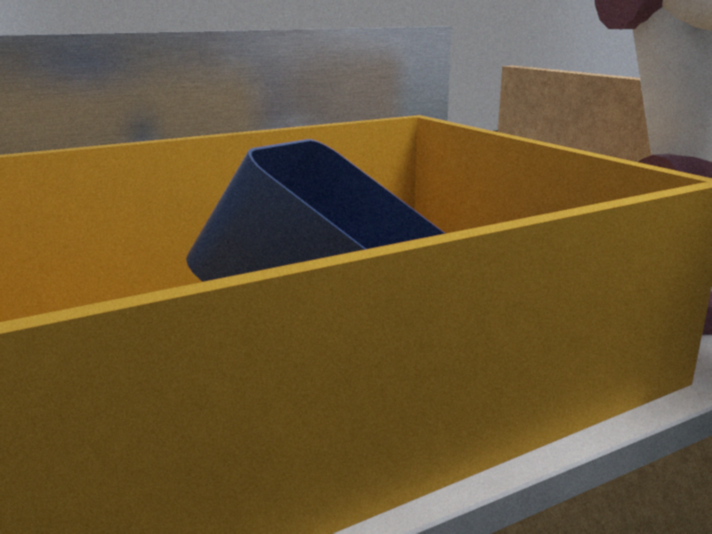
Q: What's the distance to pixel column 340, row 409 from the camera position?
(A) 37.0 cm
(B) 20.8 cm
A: (A)
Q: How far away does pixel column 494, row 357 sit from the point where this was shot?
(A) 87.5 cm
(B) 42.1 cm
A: (B)
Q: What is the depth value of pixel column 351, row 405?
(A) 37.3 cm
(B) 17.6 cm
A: (A)
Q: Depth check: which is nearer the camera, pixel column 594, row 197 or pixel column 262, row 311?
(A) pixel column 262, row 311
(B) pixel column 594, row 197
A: (A)
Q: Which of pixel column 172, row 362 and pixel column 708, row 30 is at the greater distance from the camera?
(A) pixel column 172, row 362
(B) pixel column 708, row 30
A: (B)
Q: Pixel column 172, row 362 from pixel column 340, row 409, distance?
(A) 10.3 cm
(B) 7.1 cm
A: (A)
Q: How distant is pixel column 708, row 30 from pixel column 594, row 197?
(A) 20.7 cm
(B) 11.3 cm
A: (A)
